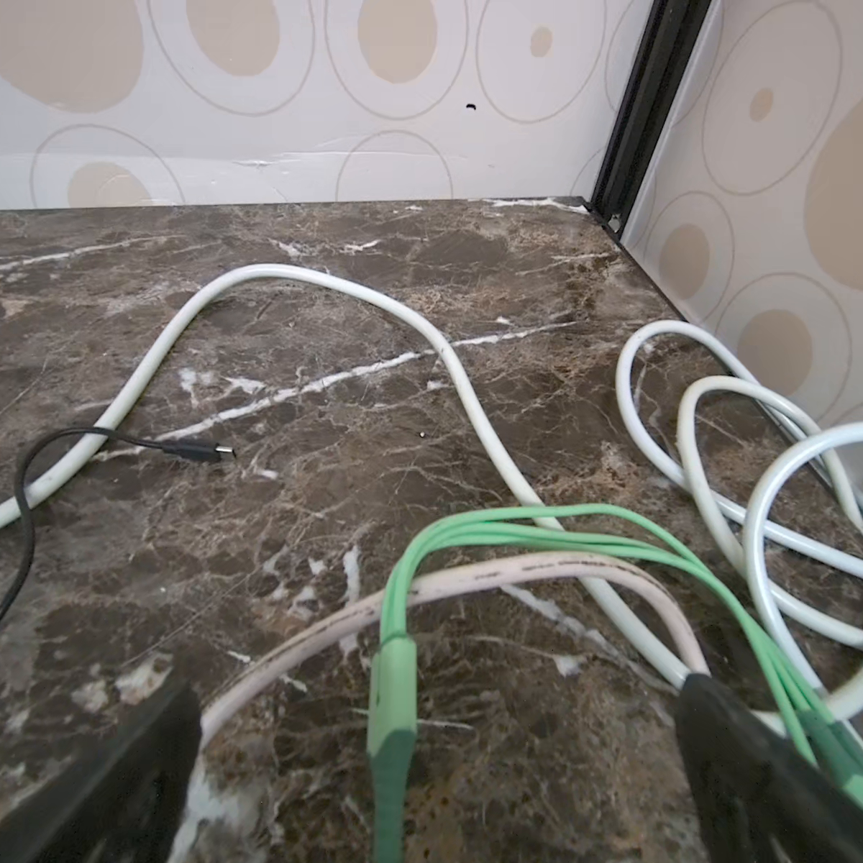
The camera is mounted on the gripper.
<question>Looking at the gripper, is the small loose black plug located at (206, 450) off to its left or its right? Answer in a sentence.</question>
<answer>That's left.</answer>
<question>Report the depth value at the small loose black plug located at (206, 450). Tell me briefly.</question>
<answer>208 millimetres or so.</answer>
<question>What is the two-direction offset between the gripper axis and the green plug located at (393, 736)? Answer in a sentence.</question>
<answer>Adjust 9 millimetres to the left and 17 millimetres down.</answer>
